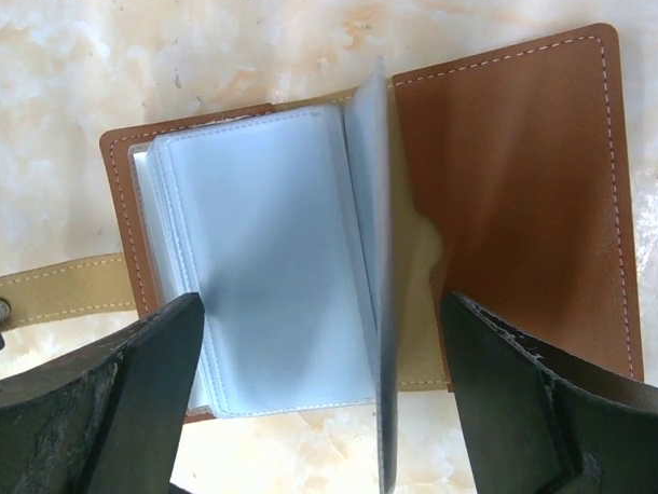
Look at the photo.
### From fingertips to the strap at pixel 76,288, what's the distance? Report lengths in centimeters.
around 8.5cm

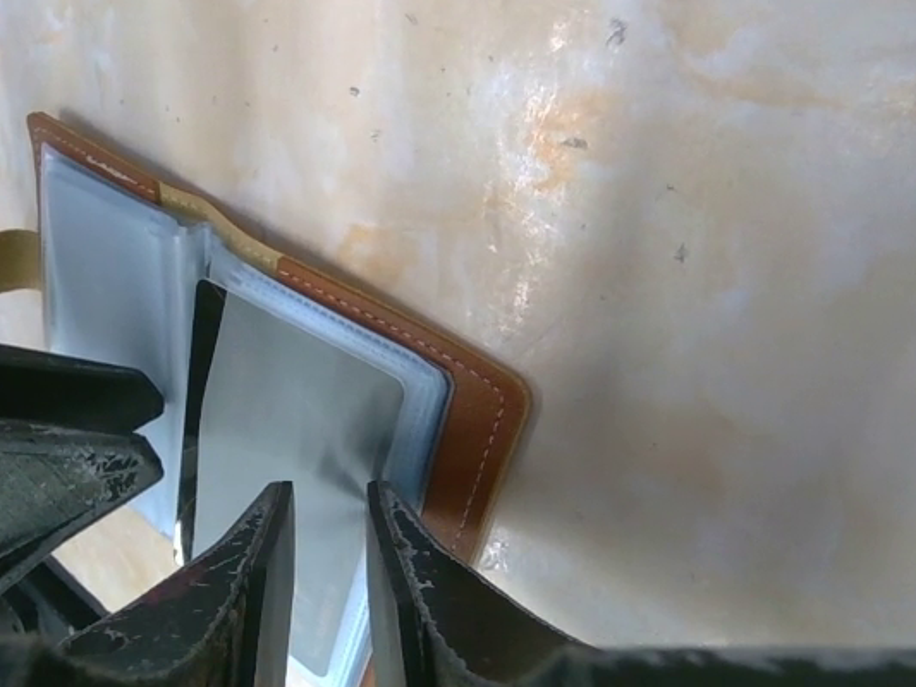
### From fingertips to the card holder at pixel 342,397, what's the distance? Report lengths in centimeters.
around 2.0cm

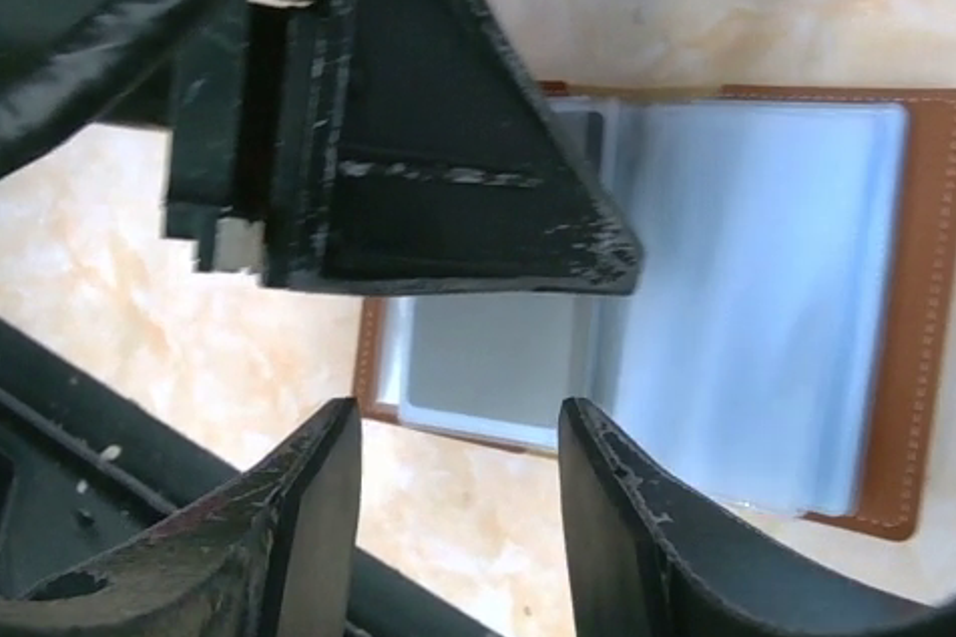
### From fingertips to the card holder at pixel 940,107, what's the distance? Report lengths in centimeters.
around 13.6cm

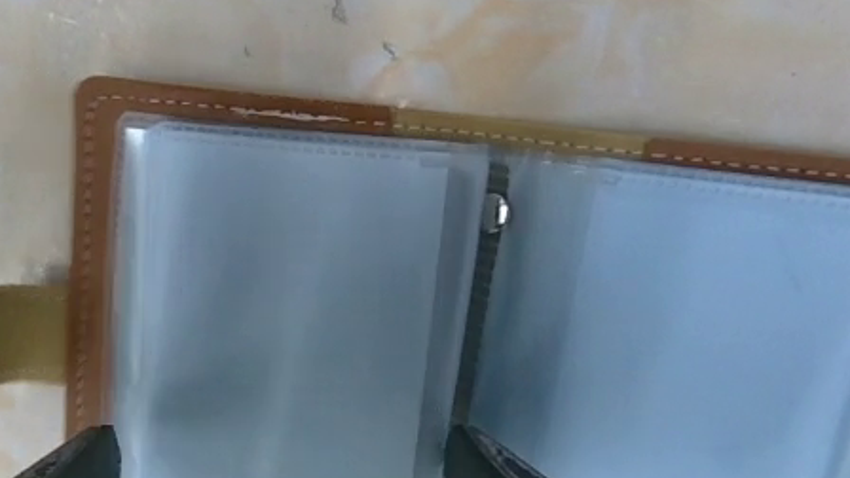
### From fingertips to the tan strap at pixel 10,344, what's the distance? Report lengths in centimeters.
around 5.9cm

